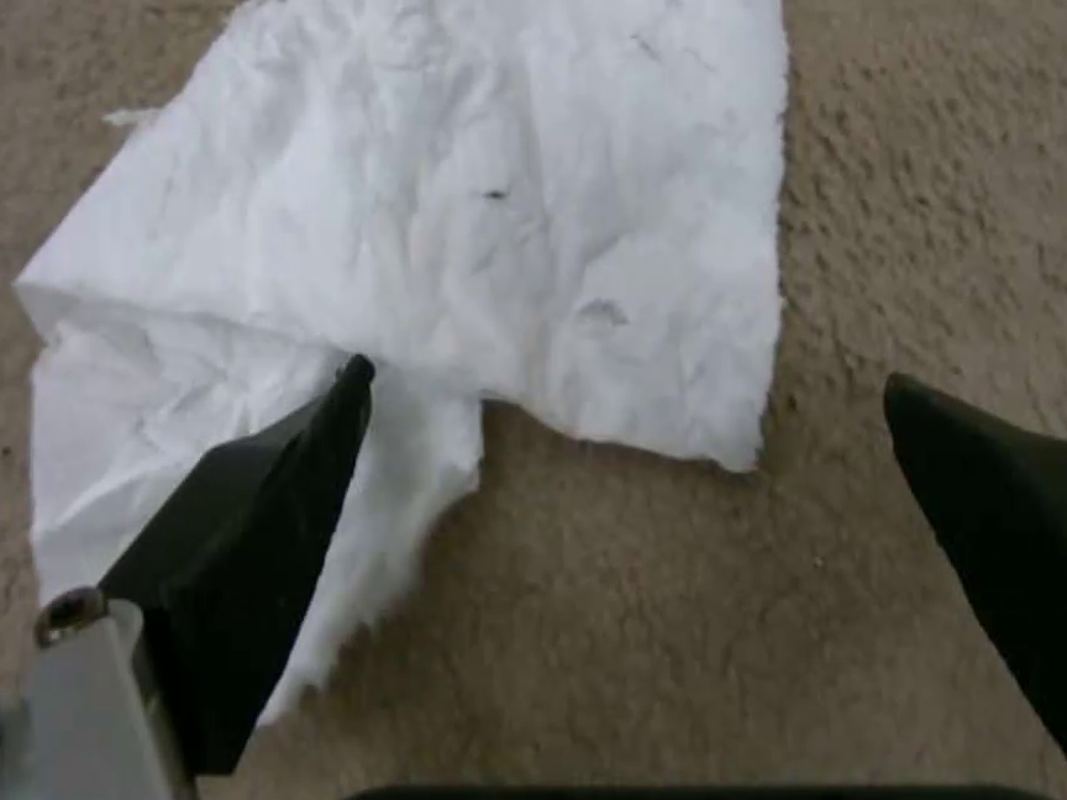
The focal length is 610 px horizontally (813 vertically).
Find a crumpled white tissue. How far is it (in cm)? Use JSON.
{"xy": [488, 206], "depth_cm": 12.1}
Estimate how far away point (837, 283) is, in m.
0.134
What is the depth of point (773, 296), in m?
0.122
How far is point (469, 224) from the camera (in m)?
0.119
